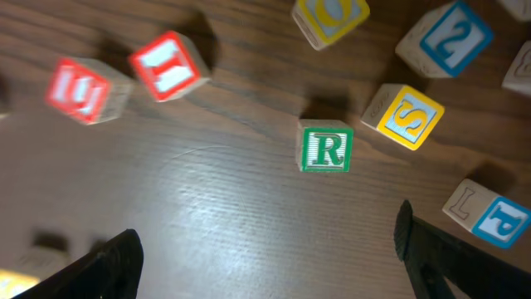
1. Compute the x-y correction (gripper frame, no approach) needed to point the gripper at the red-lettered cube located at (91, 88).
3.9 in to the left, 1.5 in up
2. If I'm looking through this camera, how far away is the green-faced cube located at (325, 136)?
6.3 in
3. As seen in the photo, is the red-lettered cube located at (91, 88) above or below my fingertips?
above
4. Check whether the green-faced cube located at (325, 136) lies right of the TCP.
yes
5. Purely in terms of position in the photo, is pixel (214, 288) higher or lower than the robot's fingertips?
lower
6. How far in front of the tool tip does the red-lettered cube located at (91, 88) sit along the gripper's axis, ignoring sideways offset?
3.2 in
